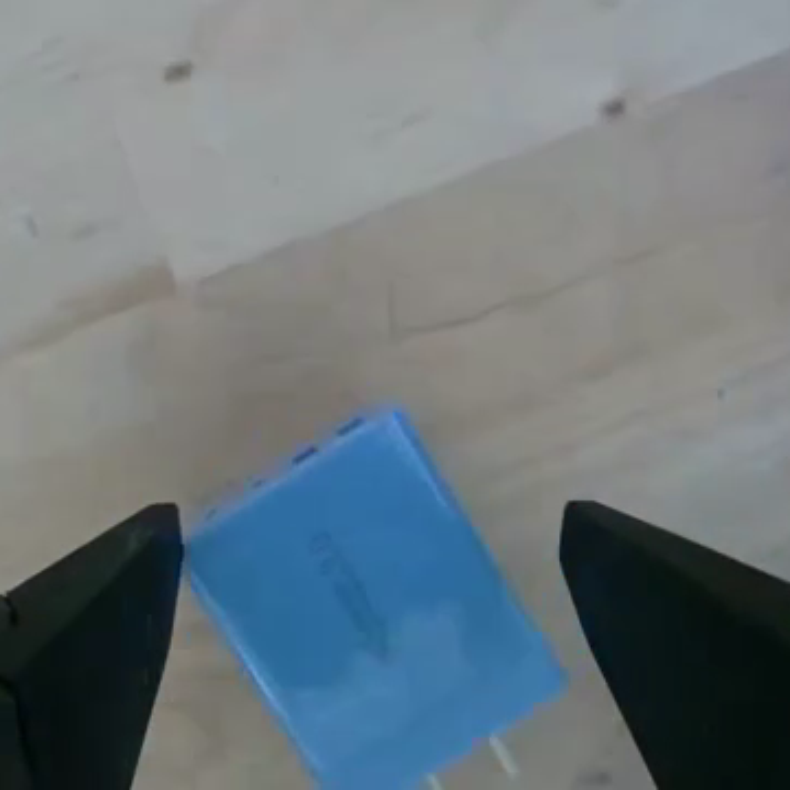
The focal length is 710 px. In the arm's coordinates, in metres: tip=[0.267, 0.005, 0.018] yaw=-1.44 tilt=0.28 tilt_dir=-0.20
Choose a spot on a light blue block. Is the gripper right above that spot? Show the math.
Light blue block: pixel (376, 604)
Spot straight below the gripper: (367, 525)
Error right in the picture ≈ 0.001 m
Error up in the picture ≈ -0.011 m
Picture right, in the arm's axes = (cos(yaw), sin(yaw)) = (cos(-1.44), sin(-1.44)) = (0.130, -0.991)
Picture up, in the arm's axes = (-sin(yaw), cos(yaw)) = (0.991, 0.130)
Move = error right × picture right + error up × picture up = 0.001 × (0.130, -0.991) + (-0.011) × (0.991, 0.130) = (-0.011, -0.002) m
Target = tip + move = (0.267, 0.005) + (-0.011, -0.002) = (0.256, 0.003) m
Distance to move = √((-0.011)² + (-0.002)²) = 0.011 m
Lined up (within 0.02 m)? 0.011 < 0.02, so yes
